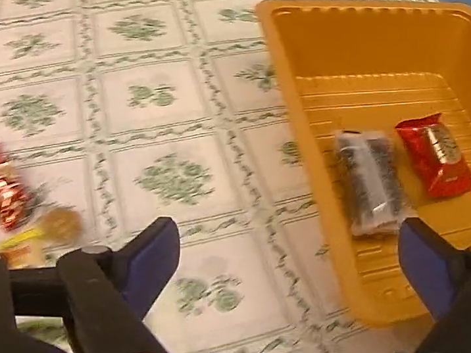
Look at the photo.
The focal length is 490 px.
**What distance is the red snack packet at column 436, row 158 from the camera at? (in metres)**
The red snack packet at column 436, row 158 appears at a camera distance of 0.348 metres.

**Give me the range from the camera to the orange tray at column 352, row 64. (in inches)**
The orange tray at column 352, row 64 appears at a camera distance of 17.4 inches.

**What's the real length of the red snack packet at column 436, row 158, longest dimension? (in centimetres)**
End to end, the red snack packet at column 436, row 158 spans about 6.6 centimetres.

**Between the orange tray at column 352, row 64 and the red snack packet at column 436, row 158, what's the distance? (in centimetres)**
The straight-line distance between the orange tray at column 352, row 64 and the red snack packet at column 436, row 158 is 13.1 centimetres.

